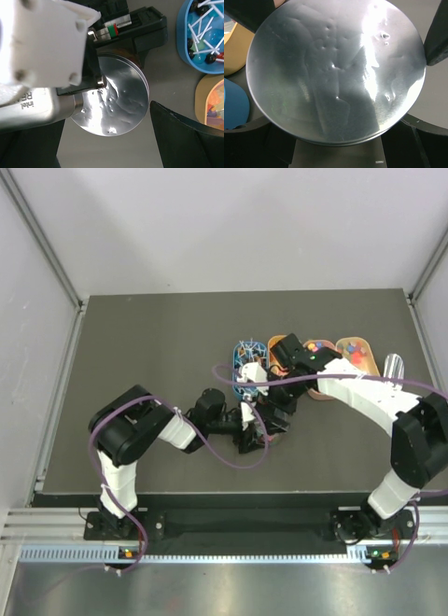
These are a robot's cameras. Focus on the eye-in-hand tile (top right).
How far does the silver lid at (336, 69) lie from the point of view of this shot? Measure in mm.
63 mm

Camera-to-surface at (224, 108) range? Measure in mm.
114 mm

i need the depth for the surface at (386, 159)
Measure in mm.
113 mm

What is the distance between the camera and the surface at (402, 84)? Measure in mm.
60 mm

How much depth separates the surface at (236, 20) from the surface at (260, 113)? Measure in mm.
81 mm

